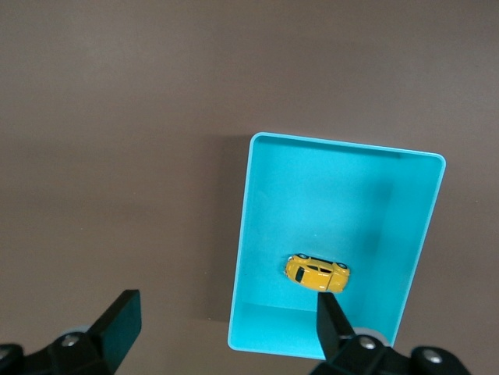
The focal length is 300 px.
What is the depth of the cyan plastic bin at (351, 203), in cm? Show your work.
Actual size ≈ 26.4 cm
Edge pixels: (240, 239), (417, 260)
Size in the image = √((417 − 240)² + (260 − 239)²) = 178 px
Depth = focal length × actual size / size in the image = 300 × 26.4 / 178 = 44.5 cm
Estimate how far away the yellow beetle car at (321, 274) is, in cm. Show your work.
Actual size ≈ 10.4 cm
Edge pixels: (285, 266), (347, 281)
Size in the image = √((347 − 285)² + (281 − 266)²) = 64 px
Depth = focal length × actual size / size in the image = 300 × 10.4 / 64 = 48.8 cm
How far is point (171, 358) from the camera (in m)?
0.57
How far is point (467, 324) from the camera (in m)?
0.54
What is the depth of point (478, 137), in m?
0.46
